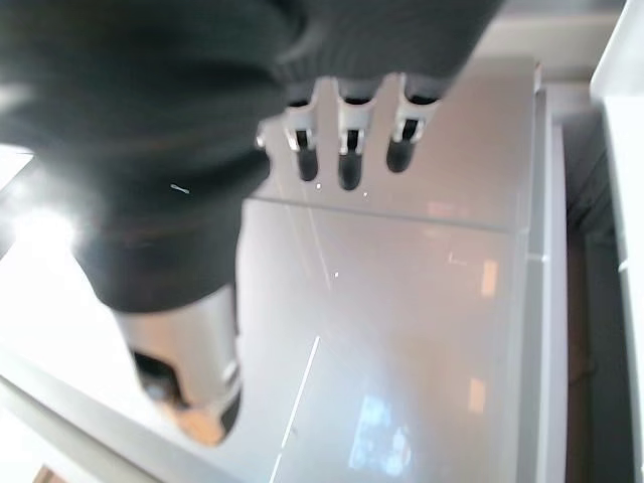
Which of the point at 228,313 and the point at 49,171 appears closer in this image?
the point at 49,171

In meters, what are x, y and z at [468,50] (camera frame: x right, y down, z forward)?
(0.037, -0.047, 0.073)

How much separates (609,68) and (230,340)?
81.6 centimetres

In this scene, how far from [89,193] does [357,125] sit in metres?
0.137

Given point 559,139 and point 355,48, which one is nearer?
point 355,48

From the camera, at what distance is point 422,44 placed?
0.068 meters

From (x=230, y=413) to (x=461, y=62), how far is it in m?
0.104

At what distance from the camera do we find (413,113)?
141 mm

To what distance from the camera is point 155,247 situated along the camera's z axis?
0.059 m

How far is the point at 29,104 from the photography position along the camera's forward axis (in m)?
0.045

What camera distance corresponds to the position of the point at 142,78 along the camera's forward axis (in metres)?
0.046

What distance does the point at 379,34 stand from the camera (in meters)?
0.064

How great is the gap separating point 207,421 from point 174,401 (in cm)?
1.1

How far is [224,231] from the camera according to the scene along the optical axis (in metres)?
0.066

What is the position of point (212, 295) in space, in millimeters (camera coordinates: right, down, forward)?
(-21, 8, 69)

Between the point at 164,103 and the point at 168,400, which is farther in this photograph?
the point at 168,400

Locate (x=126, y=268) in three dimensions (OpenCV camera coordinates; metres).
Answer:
(-0.034, 0.002, 0.060)

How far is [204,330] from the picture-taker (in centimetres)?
7.1

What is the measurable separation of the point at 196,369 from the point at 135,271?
27mm

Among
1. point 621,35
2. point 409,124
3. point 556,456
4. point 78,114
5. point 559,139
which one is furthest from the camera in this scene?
point 559,139

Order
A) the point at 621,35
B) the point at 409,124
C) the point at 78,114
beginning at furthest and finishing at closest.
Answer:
1. the point at 621,35
2. the point at 409,124
3. the point at 78,114

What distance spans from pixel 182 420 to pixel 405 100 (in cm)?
14.2

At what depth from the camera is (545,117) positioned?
0.659m
